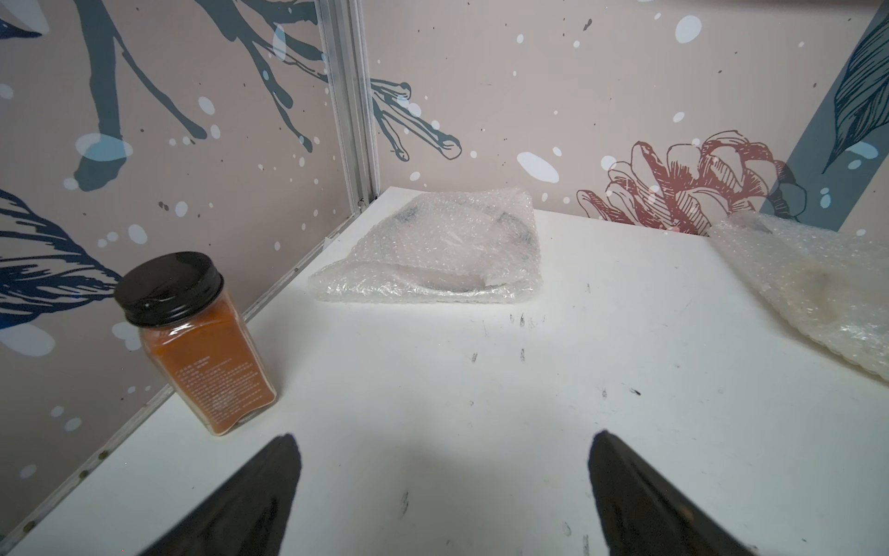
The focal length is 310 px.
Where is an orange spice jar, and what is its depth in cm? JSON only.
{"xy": [192, 337], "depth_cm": 16.4}
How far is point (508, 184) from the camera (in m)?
0.471
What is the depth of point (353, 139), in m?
0.476
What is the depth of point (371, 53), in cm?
43.0
